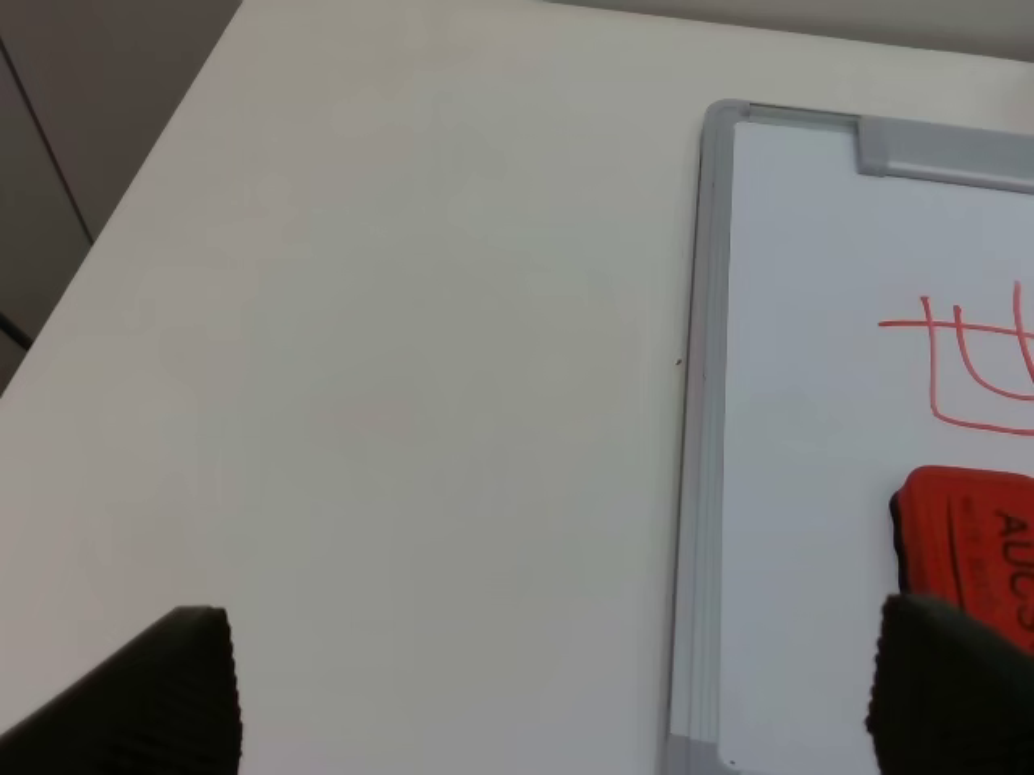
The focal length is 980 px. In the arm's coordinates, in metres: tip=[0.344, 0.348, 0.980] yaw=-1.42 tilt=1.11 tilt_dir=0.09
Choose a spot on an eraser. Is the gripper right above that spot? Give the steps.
Eraser: at (970, 541)
Where the gripper would land: below the image
Offset right in the image ≈ 0.189 m
Offset up in the image ≈ 0.142 m
Image right, in the arm's axes = (cos(yaw), sin(yaw)) = (cos(-1.42), sin(-1.42)) = (0.150, -0.989)
Image up, in the arm's axes = (-sin(yaw), cos(yaw)) = (0.989, 0.150)
Move = offset right × image right + offset up × image up = 0.189 × (0.150, -0.989) + 0.142 × (0.989, 0.150) = (0.169, -0.166) m
New position = tip + move = (0.344, 0.348) + (0.169, -0.166) = (0.513, 0.182) m
Length of the move = √(0.169² + (-0.166)²) = 0.237 m
Lined up (within 0.02 m)? 0.237 ≥ 0.02, so no
